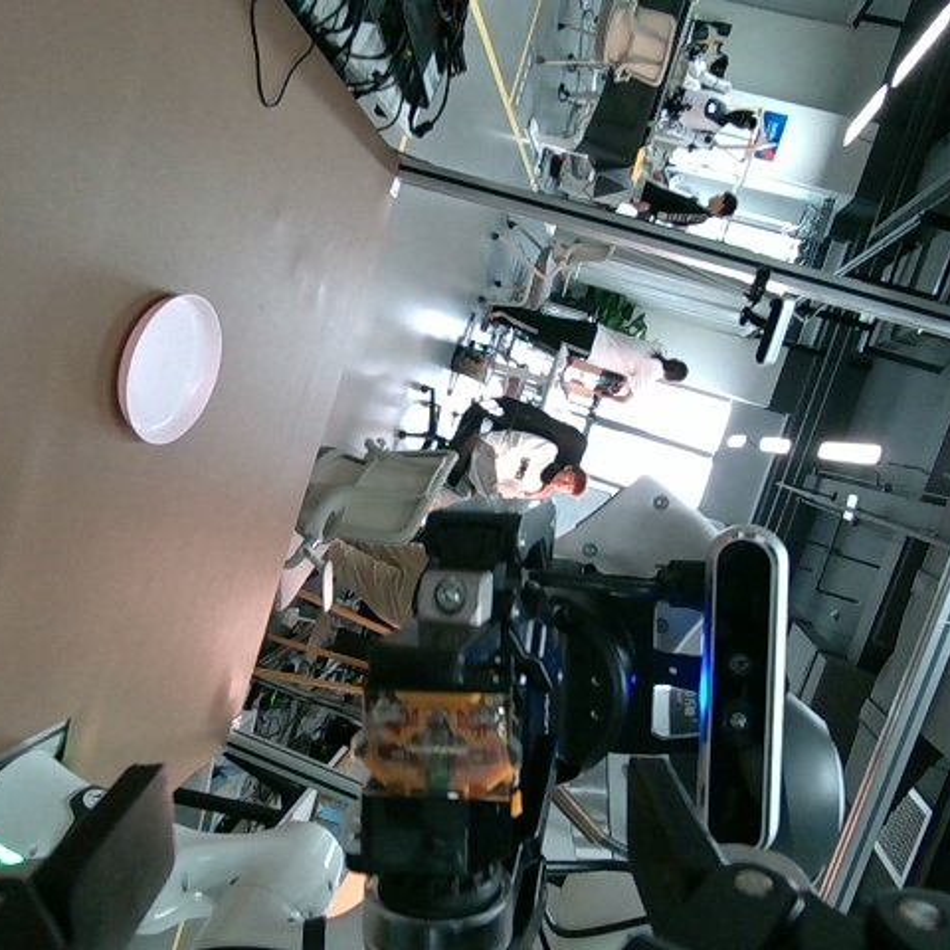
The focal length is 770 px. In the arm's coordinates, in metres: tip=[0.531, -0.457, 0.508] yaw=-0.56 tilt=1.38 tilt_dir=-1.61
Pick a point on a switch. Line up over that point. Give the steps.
Switch: pixel (442, 745)
Where the gripper would land: left of the image
Gap right in the image ≈ 0.015 m
Gap up in the image ≈ -0.058 m
Image right, in the arm's axes = (cos(yaw), sin(yaw)) = (cos(-0.56), sin(-0.56)) = (0.847, -0.531)
Image up, in the arm's axes = (-sin(yaw), cos(yaw)) = (0.531, 0.847)
Move = gap right * image right + gap up * image up = 0.015 * (0.847, -0.531) + (-0.058) * (0.531, 0.847) = (-0.018, -0.057) m
New position = tip + move = (0.531, -0.457) + (-0.018, -0.057) = (0.513, -0.514) m
Distance to move = sqrt((-0.018)^2 + (-0.057)^2) = 0.060 m
Lined up to begin with (within 0.02 m)? 0.060 >= 0.02, so no
